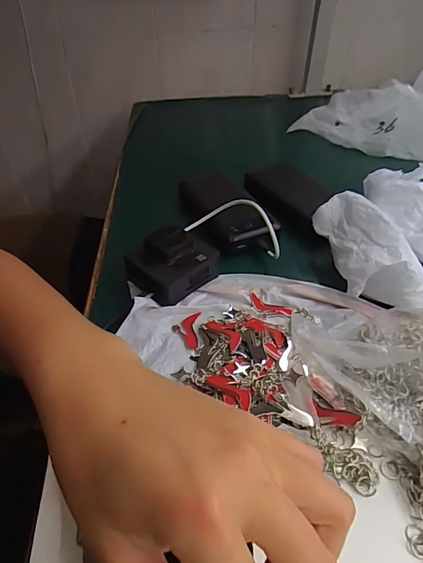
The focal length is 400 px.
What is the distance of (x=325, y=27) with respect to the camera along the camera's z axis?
78.0 centimetres

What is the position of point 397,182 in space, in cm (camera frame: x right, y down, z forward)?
(19.7, -10.4, 45.6)

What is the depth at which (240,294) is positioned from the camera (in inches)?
16.43

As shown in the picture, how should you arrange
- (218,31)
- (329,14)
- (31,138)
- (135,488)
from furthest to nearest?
(31,138) → (218,31) → (329,14) → (135,488)

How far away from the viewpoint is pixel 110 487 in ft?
0.435

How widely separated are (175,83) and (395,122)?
557 millimetres

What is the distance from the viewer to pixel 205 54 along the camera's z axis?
35.19 inches

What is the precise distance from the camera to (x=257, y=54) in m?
0.944

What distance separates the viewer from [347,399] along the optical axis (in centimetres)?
32.2

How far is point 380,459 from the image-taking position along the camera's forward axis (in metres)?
0.289

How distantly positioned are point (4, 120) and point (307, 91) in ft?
2.412

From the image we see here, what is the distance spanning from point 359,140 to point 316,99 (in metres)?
0.235

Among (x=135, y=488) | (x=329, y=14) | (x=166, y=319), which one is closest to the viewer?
(x=135, y=488)

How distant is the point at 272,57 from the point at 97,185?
530 millimetres

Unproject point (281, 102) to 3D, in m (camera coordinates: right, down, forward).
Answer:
(0.140, -0.368, 0.868)

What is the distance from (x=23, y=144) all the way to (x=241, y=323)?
0.941 metres

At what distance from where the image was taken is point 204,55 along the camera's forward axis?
896 millimetres

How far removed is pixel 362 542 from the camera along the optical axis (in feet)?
0.819

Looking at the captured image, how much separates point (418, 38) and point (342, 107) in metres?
0.372

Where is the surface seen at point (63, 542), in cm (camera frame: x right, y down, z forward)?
(-9.8, 17.3, 24.8)

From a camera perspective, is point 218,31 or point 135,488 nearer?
point 135,488

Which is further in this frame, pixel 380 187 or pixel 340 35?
pixel 340 35

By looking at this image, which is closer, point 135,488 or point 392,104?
point 135,488
